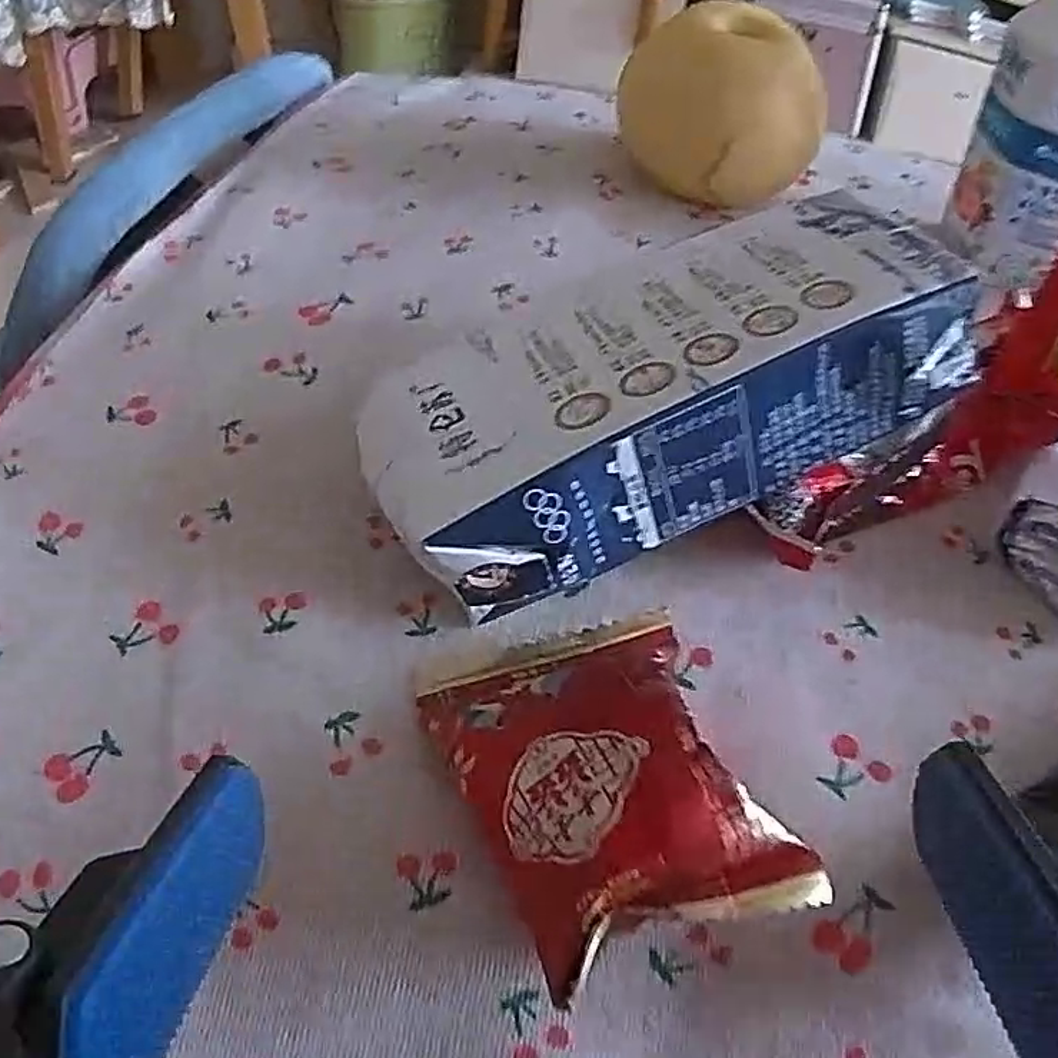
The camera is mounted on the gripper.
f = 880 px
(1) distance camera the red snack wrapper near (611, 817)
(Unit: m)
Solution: Its depth is about 0.127 m.
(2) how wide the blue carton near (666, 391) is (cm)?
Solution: Maybe 6.1 cm.
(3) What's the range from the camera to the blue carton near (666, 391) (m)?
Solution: 0.165 m from the camera.
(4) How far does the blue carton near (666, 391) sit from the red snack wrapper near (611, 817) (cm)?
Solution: Around 8.0 cm, point to point.
